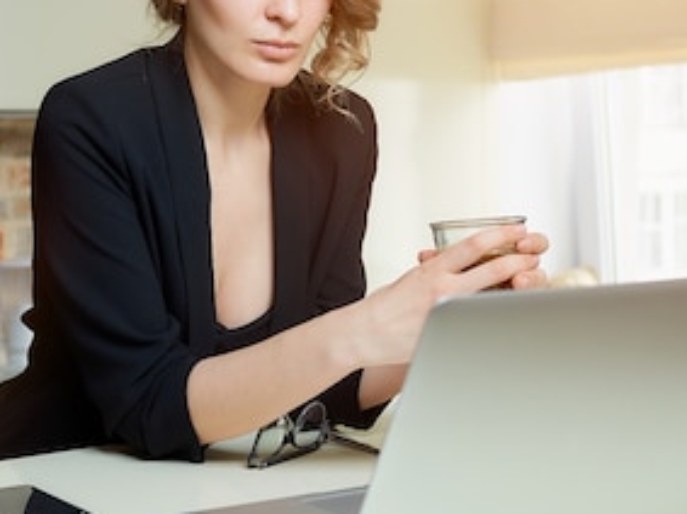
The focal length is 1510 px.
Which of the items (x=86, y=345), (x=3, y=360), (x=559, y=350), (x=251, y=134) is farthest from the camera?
(x=3, y=360)

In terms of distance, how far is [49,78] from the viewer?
301cm

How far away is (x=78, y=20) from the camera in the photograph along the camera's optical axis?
3.04 meters

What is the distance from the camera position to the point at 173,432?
160 cm

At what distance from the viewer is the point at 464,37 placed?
12.4 ft

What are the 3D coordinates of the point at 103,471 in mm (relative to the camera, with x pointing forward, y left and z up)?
(1608, 256, -229)

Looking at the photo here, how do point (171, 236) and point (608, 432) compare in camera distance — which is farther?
point (171, 236)

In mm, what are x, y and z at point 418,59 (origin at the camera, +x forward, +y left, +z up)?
(3673, -183, 482)

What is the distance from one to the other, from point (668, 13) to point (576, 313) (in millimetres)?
2440

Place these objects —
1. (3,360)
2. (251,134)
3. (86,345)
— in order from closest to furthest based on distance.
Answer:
(86,345)
(251,134)
(3,360)

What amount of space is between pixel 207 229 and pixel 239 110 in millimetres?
206

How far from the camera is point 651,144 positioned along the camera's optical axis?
13.0 ft

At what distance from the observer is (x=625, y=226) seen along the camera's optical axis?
4045 millimetres

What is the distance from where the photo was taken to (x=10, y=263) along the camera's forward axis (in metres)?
3.35

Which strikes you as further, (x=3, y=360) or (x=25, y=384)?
(x=3, y=360)

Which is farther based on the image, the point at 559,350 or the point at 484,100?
the point at 484,100

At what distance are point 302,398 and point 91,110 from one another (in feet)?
1.43

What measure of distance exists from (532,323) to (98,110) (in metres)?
0.76

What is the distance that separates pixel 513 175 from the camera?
4018 mm

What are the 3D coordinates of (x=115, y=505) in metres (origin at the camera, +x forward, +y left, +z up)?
(1.46, 0.22, -0.24)

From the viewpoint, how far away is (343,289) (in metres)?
1.98

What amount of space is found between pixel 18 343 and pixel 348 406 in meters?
1.66

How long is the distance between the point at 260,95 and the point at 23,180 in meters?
1.65
